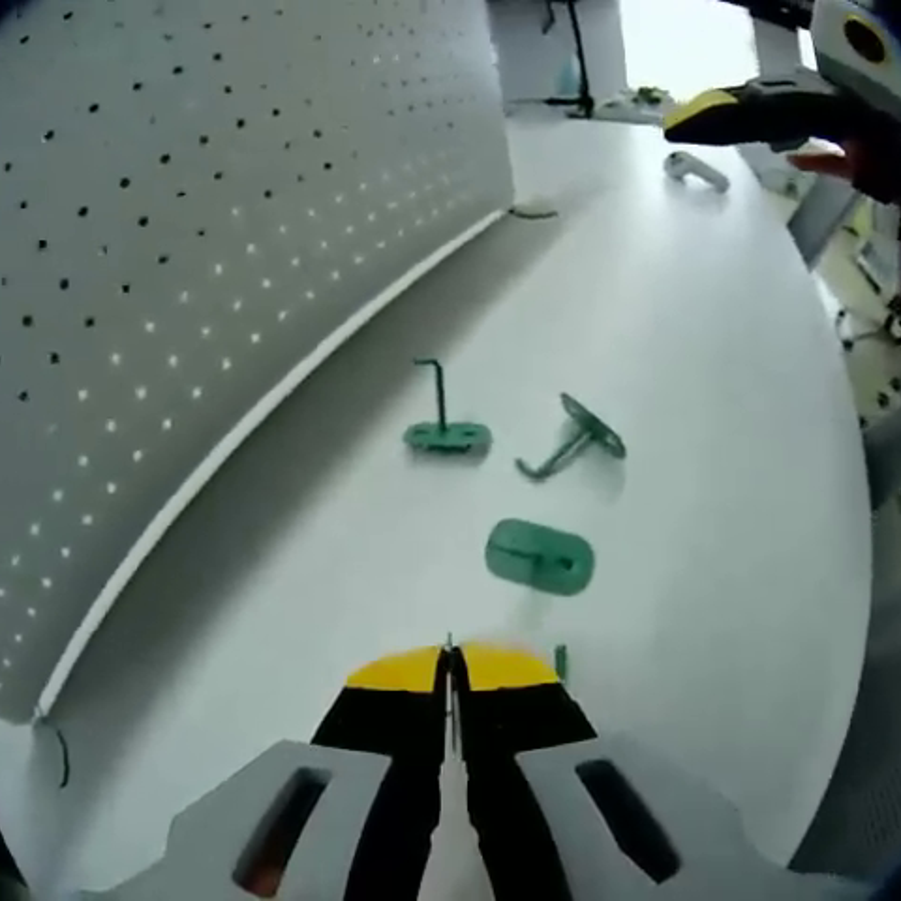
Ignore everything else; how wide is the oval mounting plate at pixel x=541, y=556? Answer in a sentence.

The real width of the oval mounting plate at pixel x=541, y=556 is roughly 26 millimeters.

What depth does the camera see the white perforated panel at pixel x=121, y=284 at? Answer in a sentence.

The range from the camera to the white perforated panel at pixel x=121, y=284 is 137 millimeters.

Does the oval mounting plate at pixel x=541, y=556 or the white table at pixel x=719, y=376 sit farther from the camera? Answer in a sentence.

Between the white table at pixel x=719, y=376 and the oval mounting plate at pixel x=541, y=556, the one that lies farther from the camera is the white table.

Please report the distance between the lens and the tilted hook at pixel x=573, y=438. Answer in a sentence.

Looking through the camera, the tilted hook at pixel x=573, y=438 is about 193 millimeters away.

